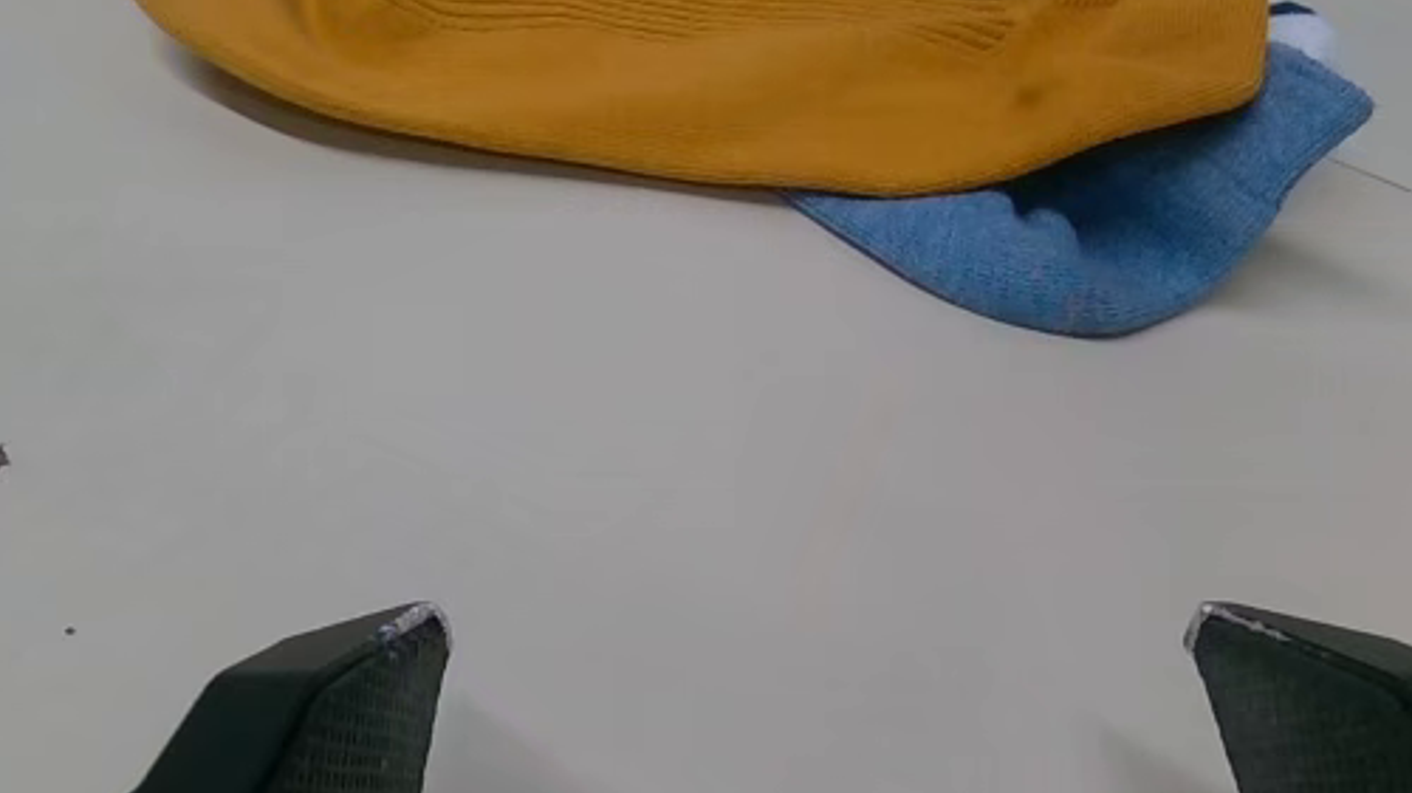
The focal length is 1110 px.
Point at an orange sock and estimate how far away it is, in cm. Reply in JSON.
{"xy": [391, 1], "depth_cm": 20.8}
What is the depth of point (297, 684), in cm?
7.6
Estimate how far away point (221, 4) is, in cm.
19.8
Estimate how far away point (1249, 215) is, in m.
0.18
